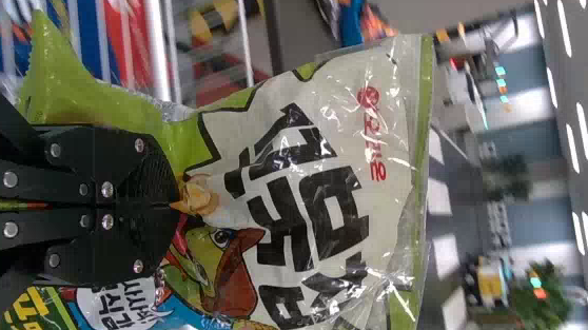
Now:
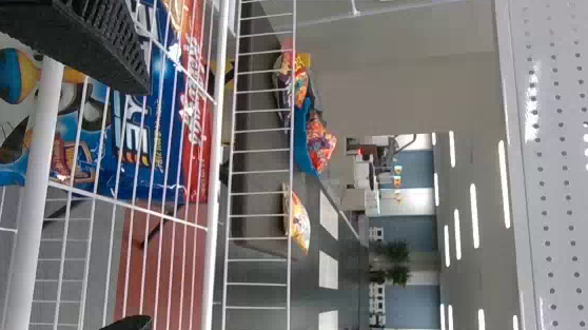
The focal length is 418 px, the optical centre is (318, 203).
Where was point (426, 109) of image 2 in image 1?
out of view
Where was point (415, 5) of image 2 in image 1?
out of view
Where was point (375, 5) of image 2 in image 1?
out of view
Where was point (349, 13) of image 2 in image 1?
out of view
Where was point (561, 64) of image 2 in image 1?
out of view
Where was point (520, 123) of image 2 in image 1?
out of view
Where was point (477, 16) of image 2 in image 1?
out of view
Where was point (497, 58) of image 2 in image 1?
out of view
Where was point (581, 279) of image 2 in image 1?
out of view
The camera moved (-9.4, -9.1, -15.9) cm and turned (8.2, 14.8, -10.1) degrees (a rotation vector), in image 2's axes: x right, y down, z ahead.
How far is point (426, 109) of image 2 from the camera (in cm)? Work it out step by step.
Match in image 1: out of view, so can't triangulate
Depth by eye ≈ 203.9 cm
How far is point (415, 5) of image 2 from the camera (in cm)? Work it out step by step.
Match in image 1: out of view, so can't triangulate
Depth by eye ≈ 158.0 cm
